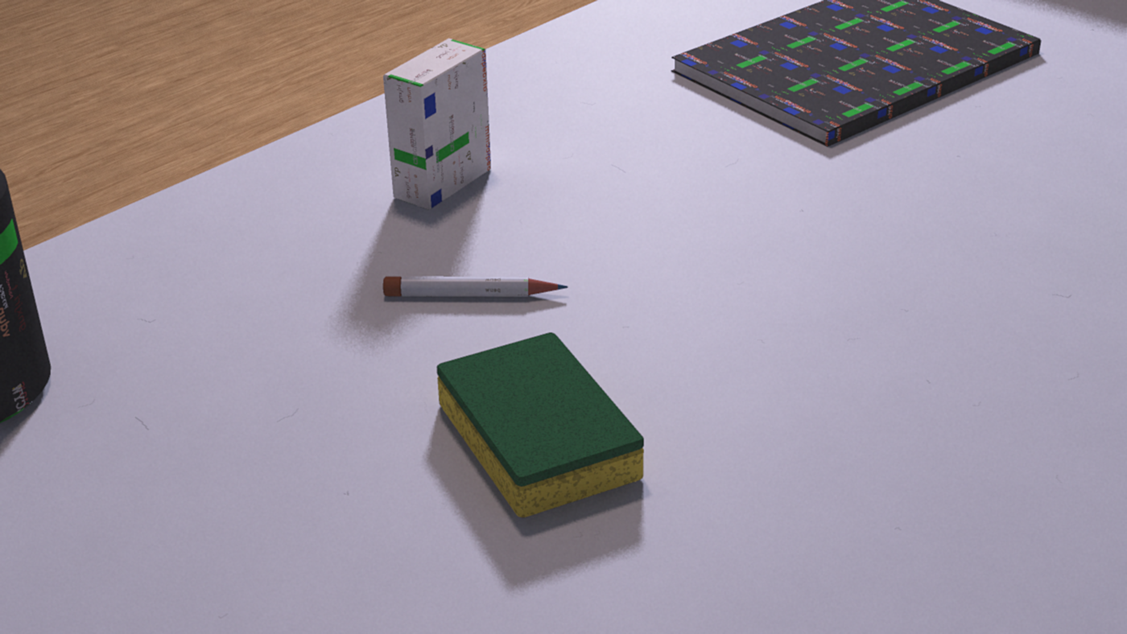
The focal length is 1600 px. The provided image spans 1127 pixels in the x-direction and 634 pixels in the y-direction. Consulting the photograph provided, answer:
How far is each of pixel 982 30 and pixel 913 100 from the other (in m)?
0.128

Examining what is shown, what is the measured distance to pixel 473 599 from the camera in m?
0.728

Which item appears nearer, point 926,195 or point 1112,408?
point 1112,408

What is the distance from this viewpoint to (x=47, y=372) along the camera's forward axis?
2.827 ft

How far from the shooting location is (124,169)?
293.8 centimetres

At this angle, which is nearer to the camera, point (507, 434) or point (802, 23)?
point (507, 434)

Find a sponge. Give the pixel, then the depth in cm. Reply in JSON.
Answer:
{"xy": [539, 424], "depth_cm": 79.2}

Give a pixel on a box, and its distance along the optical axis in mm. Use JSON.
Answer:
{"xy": [438, 122], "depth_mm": 999}

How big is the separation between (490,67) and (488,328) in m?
0.348

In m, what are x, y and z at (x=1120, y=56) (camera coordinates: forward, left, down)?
(1.197, -0.416, -0.194)

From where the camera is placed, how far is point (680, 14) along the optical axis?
4.179 ft

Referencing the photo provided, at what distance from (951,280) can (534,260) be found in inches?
9.77

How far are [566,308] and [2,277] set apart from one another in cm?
30.8

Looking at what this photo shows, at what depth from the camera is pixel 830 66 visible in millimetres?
1163

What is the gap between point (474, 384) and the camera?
821mm

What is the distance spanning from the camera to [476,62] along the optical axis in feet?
3.325

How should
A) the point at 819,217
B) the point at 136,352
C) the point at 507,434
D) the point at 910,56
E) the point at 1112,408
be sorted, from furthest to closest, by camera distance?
1. the point at 910,56
2. the point at 819,217
3. the point at 136,352
4. the point at 1112,408
5. the point at 507,434

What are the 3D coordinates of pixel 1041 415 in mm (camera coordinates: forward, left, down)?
(835, -249, 51)

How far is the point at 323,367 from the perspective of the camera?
34.66 inches
